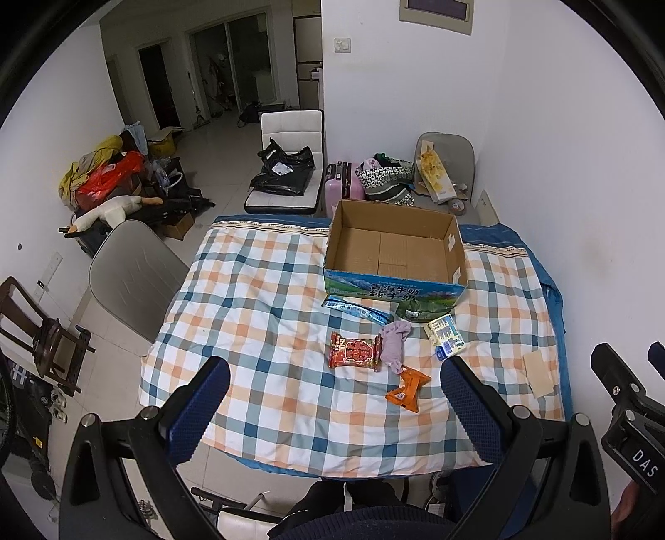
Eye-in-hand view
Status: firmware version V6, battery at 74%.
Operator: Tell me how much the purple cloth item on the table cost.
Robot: I can't tell what the purple cloth item cost from a photo.
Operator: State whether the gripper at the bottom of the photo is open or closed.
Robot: The gripper is open.
Operator: Determine whether the spot at pixel (x=130, y=309) is positioned farther from the camera than the spot at pixel (x=311, y=375). Reply YES or NO.
Robot: YES
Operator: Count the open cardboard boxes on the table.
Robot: One box
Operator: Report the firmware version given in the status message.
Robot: The firmware version is V6.
Operator: For this photo, is the empty cardboard box at pixel (x=395, y=253) or the checked quilt at pixel (x=290, y=323) closer to the camera?
Robot: the checked quilt
